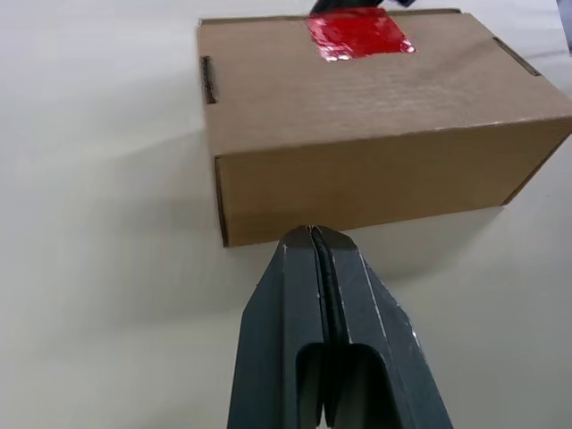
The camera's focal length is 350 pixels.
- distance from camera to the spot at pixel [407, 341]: 5.9 centimeters.
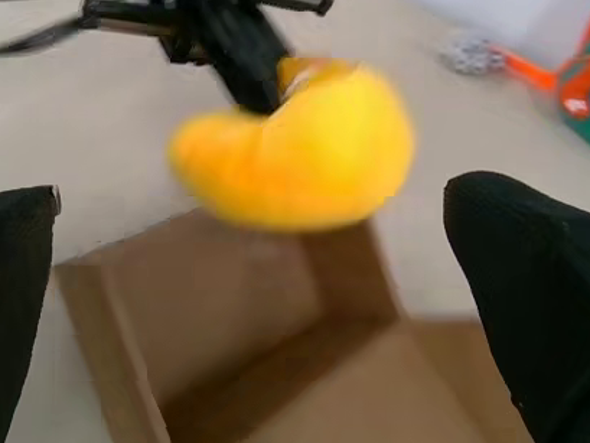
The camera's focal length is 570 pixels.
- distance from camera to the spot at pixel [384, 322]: 31.4 centimeters.
